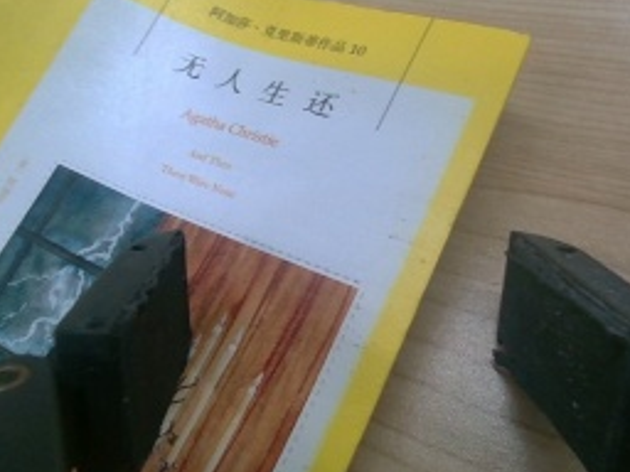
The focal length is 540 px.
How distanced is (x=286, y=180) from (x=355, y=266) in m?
0.03

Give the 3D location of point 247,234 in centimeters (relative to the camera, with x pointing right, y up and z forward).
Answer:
(-1.6, 0.0, 12.2)

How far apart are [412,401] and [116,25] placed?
12.3cm

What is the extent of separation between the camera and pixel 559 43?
0.14 meters

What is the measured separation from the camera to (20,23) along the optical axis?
146mm

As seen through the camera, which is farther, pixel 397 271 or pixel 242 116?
pixel 242 116

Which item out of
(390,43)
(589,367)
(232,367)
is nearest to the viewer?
(589,367)

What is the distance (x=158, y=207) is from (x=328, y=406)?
0.199ft

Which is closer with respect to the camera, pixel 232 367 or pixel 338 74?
pixel 232 367

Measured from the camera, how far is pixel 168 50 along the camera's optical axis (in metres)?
0.14

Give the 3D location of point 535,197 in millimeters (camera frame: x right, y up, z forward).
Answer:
(50, 9, 124)

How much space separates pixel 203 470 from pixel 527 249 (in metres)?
0.07

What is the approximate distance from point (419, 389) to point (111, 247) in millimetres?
72

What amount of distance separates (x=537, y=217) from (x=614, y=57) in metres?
0.05

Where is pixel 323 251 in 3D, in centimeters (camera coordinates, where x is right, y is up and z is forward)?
(0.2, -0.4, 11.7)

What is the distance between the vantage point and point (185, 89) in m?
0.14

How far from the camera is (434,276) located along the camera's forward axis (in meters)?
0.12

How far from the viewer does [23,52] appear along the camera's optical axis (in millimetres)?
144

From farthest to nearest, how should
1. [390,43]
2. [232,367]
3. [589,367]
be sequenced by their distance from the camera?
[390,43]
[232,367]
[589,367]

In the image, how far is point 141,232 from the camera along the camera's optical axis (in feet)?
0.39

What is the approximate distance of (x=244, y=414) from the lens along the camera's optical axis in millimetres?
109

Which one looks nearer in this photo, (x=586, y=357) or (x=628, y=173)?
(x=586, y=357)

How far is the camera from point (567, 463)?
0.10m
